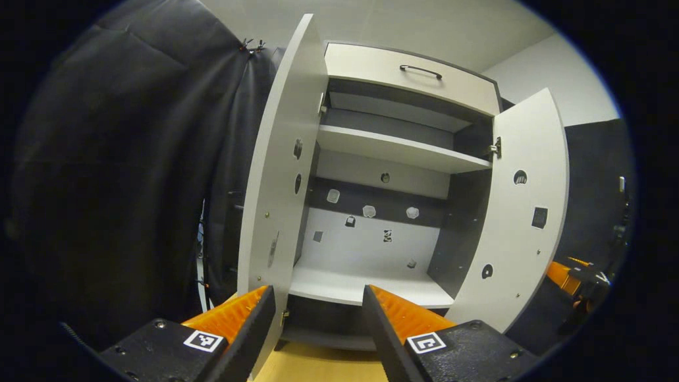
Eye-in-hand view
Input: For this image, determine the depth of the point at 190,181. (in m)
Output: Approximately 0.586 m
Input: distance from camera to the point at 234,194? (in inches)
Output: Approximately 29.4 in
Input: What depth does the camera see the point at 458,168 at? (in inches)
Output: Approximately 23.1 in
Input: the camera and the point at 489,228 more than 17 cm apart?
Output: Yes
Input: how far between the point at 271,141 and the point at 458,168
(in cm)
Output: Approximately 58.3 cm
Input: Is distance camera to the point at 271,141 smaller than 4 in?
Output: No
